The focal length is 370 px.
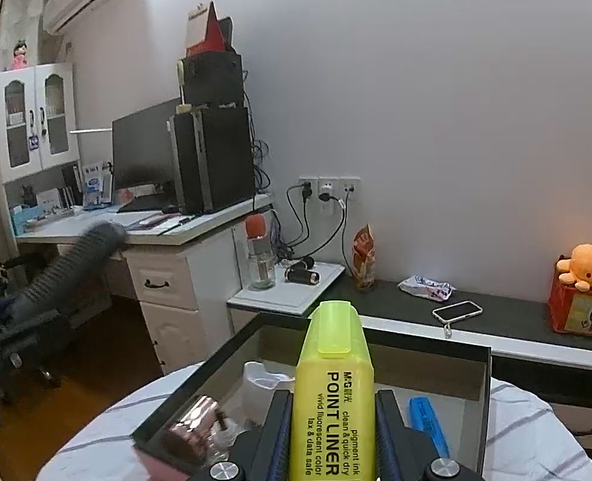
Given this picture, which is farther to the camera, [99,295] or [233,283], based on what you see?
[99,295]

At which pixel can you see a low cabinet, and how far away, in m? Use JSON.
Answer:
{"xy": [516, 331], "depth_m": 0.942}

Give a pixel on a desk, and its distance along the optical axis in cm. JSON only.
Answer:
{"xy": [196, 236], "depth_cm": 111.4}

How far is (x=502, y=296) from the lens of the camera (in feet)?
3.82

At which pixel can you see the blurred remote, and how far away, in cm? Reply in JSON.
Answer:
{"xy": [71, 260], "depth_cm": 18.6}

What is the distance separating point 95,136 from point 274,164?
131.8 cm

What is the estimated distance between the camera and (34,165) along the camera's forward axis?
180.3cm

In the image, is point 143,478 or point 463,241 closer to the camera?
point 143,478

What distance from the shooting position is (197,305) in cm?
112.7

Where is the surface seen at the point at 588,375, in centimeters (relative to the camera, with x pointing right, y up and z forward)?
(83.0, -34.4, 74.1)

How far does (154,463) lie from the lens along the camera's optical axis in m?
0.25

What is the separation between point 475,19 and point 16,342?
1.34 metres

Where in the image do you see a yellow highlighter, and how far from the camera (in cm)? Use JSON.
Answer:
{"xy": [335, 438], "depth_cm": 8.5}

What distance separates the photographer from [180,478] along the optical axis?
238mm

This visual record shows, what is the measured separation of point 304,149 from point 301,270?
46.2 centimetres

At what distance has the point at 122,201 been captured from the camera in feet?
6.22

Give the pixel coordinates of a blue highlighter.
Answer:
(430, 423)

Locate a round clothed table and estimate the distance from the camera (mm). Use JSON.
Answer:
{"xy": [546, 438], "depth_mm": 254}

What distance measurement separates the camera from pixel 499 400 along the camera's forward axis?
1.046ft

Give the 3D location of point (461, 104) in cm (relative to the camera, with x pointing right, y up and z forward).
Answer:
(52.6, 47.3, 107.2)

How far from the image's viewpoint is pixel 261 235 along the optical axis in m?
1.24

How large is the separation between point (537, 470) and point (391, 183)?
112.6 cm

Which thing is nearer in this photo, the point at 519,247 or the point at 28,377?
the point at 519,247
